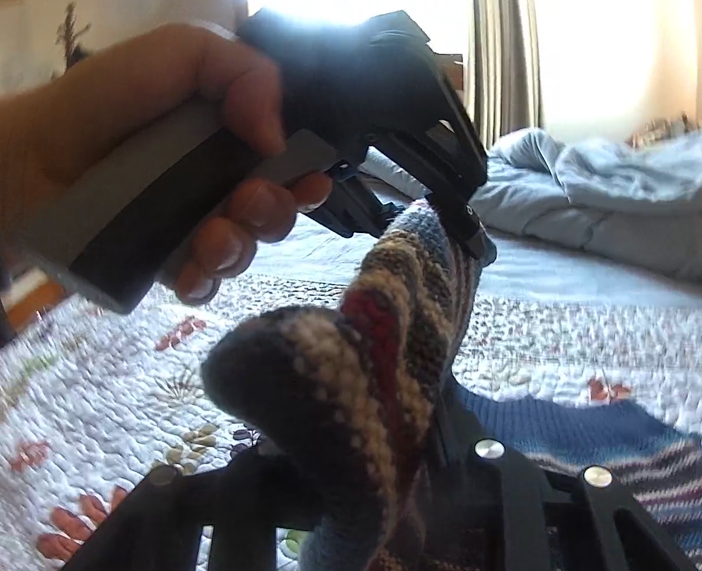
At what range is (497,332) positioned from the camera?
1.517 ft

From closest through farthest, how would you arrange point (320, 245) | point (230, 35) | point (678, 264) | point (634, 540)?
point (634, 540), point (230, 35), point (678, 264), point (320, 245)

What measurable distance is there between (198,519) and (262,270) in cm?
70.6

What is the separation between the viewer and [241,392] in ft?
0.200

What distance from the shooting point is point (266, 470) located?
0.076 meters

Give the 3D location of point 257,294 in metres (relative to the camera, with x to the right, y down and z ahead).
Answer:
(-0.173, 0.016, 0.654)

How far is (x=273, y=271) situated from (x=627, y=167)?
0.840 metres

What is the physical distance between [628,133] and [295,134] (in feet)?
6.523

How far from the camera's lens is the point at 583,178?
2.151ft

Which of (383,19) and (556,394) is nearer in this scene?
(383,19)

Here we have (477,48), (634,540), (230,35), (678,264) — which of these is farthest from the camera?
(477,48)

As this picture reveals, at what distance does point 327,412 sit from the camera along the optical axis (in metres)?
0.064

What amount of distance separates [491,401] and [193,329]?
45.1 cm

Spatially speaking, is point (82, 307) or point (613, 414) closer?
point (613, 414)

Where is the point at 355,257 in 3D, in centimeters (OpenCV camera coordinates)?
(0.9, -6.1, 77.8)

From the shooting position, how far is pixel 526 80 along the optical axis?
4.397ft

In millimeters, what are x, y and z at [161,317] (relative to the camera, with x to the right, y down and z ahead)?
(-343, 55, 588)

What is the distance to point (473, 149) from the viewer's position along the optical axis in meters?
0.141

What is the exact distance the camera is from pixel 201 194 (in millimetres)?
96

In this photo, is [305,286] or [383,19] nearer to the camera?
[383,19]

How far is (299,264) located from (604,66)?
1749mm

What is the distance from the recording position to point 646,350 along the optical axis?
1.143ft
